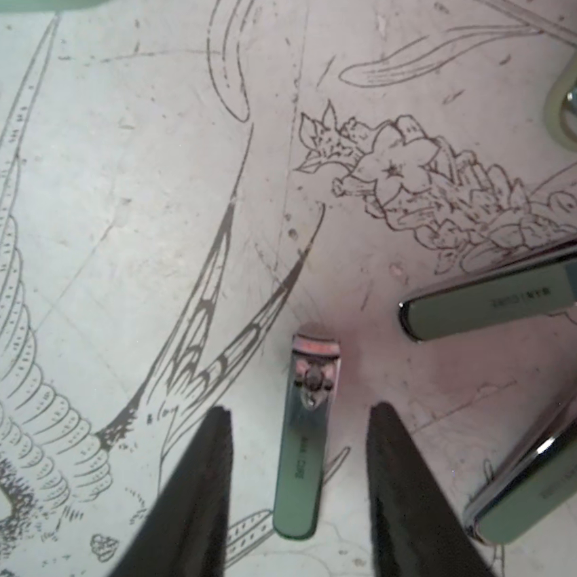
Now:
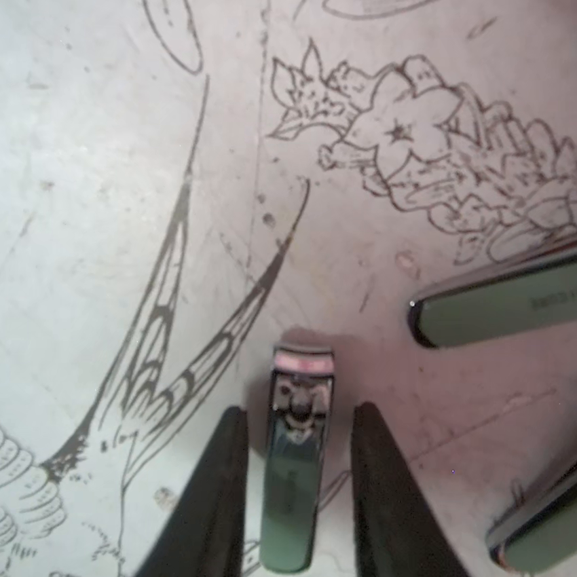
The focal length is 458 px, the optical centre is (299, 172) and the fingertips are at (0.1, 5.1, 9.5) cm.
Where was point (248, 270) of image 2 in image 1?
[275, 273]
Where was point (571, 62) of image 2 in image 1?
[518, 123]
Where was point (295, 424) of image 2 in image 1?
[308, 394]
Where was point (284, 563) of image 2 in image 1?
[293, 529]
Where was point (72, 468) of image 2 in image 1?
[121, 437]
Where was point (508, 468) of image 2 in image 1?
[480, 448]
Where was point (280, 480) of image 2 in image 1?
[294, 445]
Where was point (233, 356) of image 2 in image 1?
[260, 343]
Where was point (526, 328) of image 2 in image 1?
[488, 324]
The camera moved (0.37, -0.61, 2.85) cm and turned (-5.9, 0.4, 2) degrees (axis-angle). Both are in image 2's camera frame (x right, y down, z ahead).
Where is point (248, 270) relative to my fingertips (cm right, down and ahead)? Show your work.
In image 1: (275, 273)
Lens distortion: small
With the camera's turn undone = (275, 273) rotated by (5.9, -0.4, -2) degrees = (275, 225)
Parallax in y = 225 − 270 = -45 px
Pixels from centre = 225 − 172 = 53 px
Depth = (focal length × move down − pixels from centre × move ahead) / parallax = (458 × (-0.61) − 53 × 2.85) / (-45) = (-279.38 − 151.05) / (-45) = -430.43 / (-45) = 9.6 cm
Right of the camera ≈ -1.1 cm
Down from the camera ≈ 1.9 cm
From the fingertips = (right, down, depth) − fingertips = (-1.1, 1.9, 9.6) − (0.1, 5.1, 9.5) = (-1.2, -3.2, 0.1) cm
Would closing now pinch that exact spot? no
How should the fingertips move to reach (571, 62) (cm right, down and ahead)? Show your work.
In image 1: (518, 123)
Lens distortion: small
With the camera's turn undone = (518, 123) rotated by (5.9, -0.4, -2) degrees = (515, 67)
Parallax in x = 515 − 571 = -56 px
Pixels from centre = 515 − 299 = 216 px
Depth = (focal length × move right − pixels from centre × move ahead) / parallax = (458 × 0.37 − 216 × 2.85) / (-56) = (169.46 − 615.6) / (-56) = -446.14 / (-56) = 8.0 cm
Right of the camera = (x − centre x) × depth / focal length = (571 − 299) × 8.0 / 458 = 4.8 cm
Down from the camera = (y − centre y) × depth / focal length = (62 − 172) × 8.0 / 458 = -1.9 cm
From the fingertips = (right, down, depth) − fingertips = (4.8, -1.9, 8.0) − (0.1, 5.1, 9.5) = (4.7, -7.0, -1.5) cm
Would closing now pinch that exact spot? no
